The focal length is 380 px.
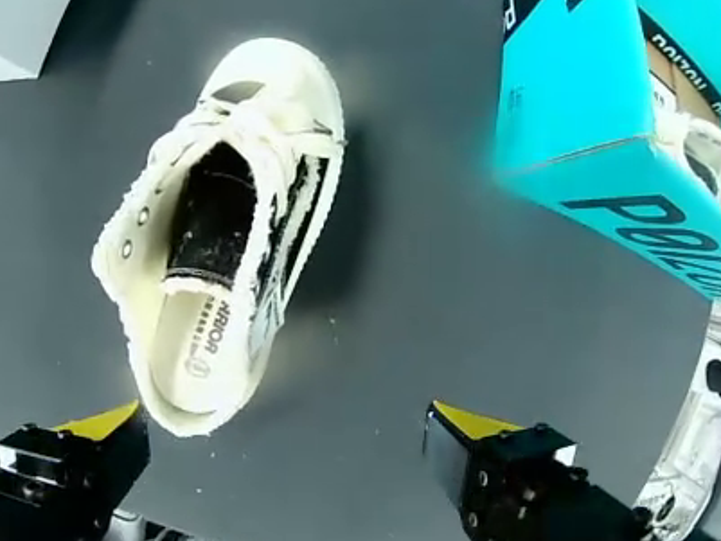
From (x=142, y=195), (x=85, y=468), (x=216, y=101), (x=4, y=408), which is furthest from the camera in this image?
(x=4, y=408)

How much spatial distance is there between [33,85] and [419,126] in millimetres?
330

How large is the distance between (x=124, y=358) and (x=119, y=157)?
154 mm

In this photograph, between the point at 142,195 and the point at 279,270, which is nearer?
the point at 142,195

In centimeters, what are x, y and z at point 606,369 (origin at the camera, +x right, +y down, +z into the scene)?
(24.8, 9.2, 30.7)

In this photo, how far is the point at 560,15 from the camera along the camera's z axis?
177mm

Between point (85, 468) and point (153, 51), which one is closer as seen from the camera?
point (85, 468)

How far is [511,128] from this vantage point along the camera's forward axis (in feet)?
0.802

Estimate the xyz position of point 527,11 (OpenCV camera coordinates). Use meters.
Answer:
(0.138, -0.193, 0.218)

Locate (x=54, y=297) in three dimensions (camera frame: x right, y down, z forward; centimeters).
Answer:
(-23.8, 2.1, 22.7)

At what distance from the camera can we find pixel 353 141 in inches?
10.00

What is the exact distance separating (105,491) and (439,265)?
24.4 cm

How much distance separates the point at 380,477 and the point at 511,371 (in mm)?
137

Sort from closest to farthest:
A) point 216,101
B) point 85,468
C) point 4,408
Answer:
point 85,468 → point 216,101 → point 4,408

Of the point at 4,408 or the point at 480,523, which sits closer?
the point at 480,523

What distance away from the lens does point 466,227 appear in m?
0.271

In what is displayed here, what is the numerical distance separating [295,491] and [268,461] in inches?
1.50

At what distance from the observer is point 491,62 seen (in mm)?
265

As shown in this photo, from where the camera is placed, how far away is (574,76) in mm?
169

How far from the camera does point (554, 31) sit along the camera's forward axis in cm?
18.5

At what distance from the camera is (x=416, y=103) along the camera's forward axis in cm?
25.9

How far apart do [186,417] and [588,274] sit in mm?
337

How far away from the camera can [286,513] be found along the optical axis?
0.271 meters
